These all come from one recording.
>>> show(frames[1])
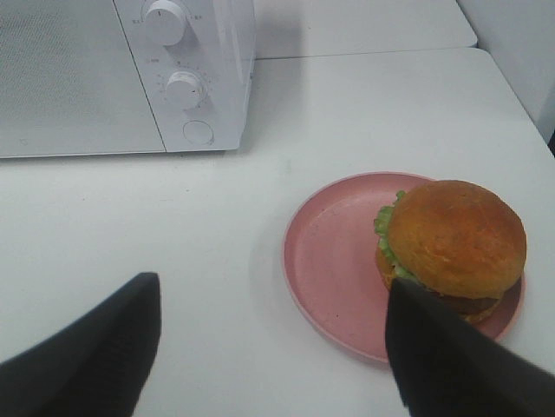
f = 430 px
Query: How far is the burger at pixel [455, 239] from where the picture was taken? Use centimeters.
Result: 30.7 cm
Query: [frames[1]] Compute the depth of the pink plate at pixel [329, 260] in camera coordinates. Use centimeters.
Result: 42.1 cm
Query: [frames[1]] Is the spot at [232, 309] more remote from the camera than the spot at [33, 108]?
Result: nope
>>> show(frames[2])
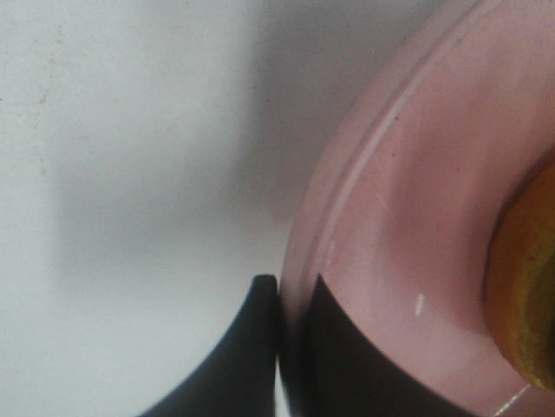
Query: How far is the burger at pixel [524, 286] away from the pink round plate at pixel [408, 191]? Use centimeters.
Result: 5.0 cm
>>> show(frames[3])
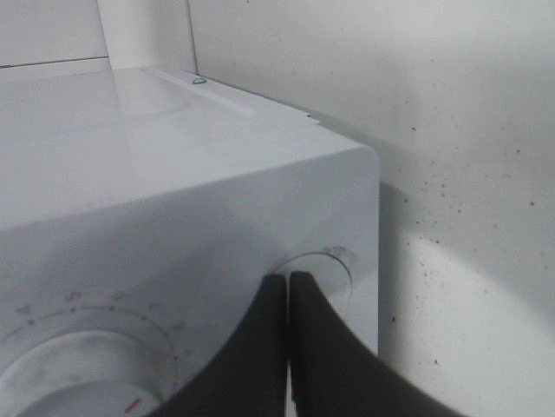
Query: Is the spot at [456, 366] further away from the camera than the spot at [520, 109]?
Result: yep
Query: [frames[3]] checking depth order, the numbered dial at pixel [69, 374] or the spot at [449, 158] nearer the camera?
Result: the numbered dial at pixel [69, 374]
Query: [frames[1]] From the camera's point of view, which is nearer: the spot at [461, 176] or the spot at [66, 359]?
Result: the spot at [66, 359]
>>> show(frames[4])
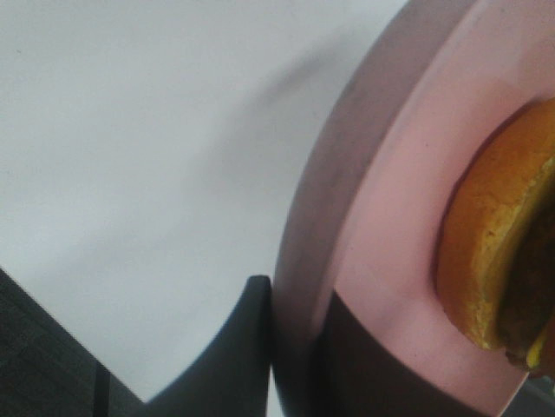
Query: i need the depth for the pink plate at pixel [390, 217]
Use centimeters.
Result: 14.3 cm
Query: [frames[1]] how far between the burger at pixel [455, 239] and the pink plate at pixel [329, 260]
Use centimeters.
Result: 14.0 cm
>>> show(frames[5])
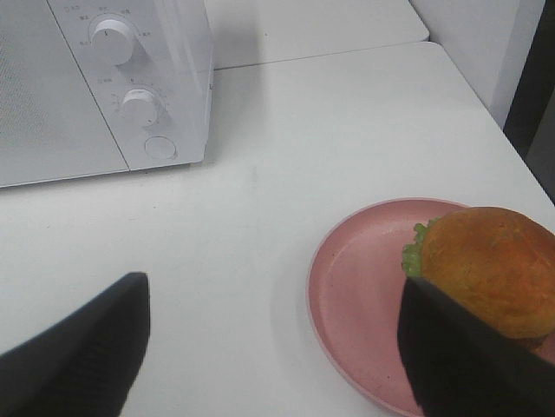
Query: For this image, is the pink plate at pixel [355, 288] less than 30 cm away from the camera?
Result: nope
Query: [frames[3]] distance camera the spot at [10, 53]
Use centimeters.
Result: 71.8 cm
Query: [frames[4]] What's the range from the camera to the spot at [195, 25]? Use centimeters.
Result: 21.8 cm
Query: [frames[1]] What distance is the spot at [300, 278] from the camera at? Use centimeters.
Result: 40.8 cm
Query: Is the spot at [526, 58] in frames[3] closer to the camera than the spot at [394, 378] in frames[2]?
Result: nope
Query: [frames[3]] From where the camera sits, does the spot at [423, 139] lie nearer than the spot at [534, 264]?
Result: nope
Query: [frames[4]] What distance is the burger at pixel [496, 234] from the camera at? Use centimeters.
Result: 14.5 cm
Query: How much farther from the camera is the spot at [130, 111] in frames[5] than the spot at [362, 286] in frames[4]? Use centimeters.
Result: 30.4 cm
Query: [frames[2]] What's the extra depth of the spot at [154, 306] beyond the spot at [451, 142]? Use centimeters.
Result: 2.5 cm
